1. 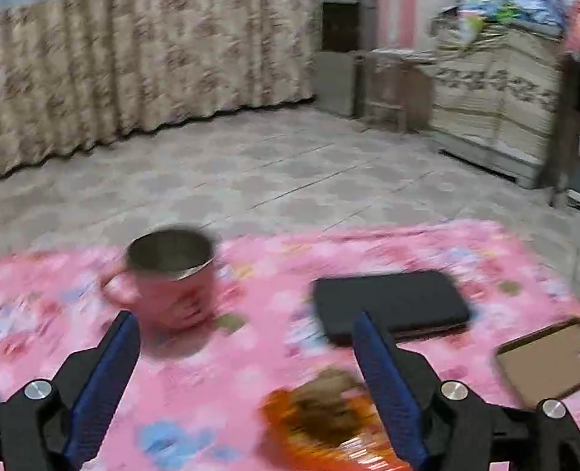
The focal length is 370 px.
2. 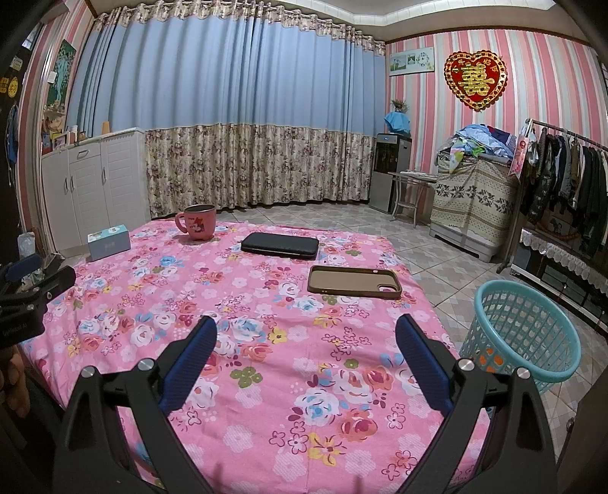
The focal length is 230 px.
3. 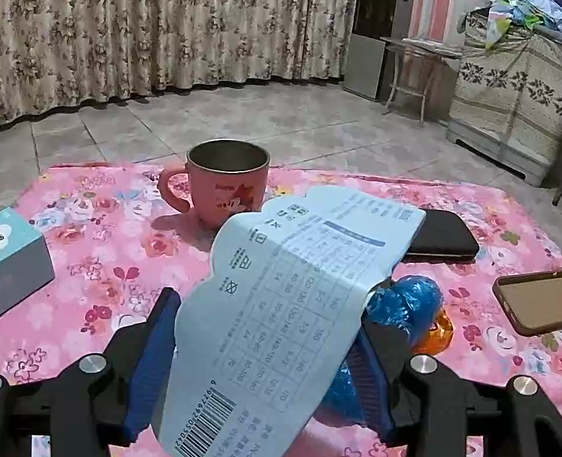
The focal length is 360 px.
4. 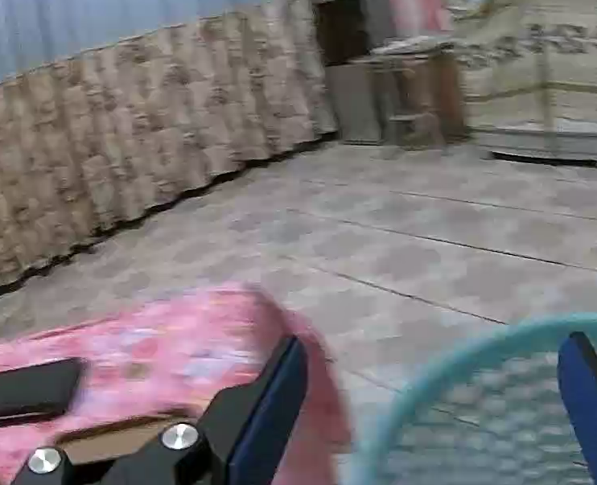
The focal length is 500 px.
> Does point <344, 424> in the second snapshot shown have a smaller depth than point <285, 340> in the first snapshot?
yes
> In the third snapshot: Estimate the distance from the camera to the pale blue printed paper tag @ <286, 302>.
0.3 feet
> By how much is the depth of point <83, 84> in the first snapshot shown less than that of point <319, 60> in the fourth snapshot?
4.2 feet
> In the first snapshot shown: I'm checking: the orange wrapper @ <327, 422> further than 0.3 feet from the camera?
yes
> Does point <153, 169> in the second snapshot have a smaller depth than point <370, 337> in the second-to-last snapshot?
no
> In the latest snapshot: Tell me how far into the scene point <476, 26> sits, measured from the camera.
6.1 feet
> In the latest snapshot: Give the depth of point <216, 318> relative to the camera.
1.7 feet
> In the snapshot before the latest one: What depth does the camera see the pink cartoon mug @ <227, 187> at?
1.0 feet
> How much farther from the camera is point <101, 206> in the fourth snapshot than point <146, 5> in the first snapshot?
2.3 feet
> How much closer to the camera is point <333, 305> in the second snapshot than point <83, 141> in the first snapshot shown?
5.3 feet
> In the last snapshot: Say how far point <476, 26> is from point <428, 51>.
1.1 feet
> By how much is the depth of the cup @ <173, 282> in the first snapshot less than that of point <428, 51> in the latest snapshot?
6.2 feet
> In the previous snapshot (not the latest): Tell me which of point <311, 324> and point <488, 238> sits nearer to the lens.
point <311, 324>
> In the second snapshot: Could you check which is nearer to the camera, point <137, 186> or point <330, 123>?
point <137, 186>
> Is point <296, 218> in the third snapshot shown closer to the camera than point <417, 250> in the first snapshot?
yes
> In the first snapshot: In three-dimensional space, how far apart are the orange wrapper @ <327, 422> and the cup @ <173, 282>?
0.5 feet
